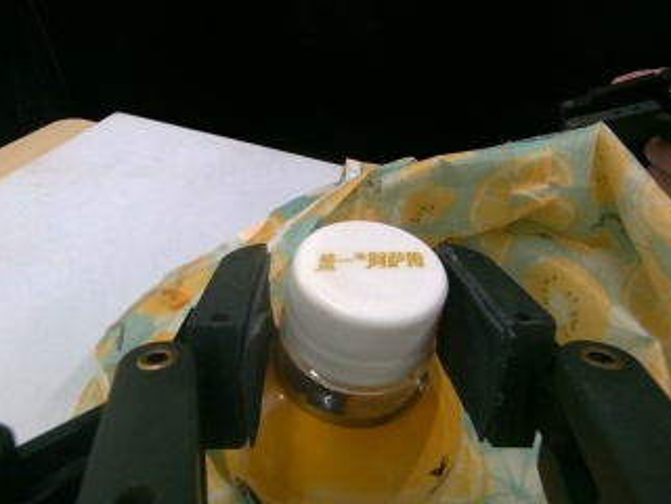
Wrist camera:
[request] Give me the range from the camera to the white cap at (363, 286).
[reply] approximately 7 centimeters
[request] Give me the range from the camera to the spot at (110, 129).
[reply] approximately 46 centimeters
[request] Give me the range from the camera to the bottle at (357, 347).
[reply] approximately 7 centimeters
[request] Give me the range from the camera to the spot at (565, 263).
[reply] approximately 23 centimeters
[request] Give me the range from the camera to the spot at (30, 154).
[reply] approximately 44 centimeters
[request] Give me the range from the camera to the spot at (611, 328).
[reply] approximately 21 centimeters
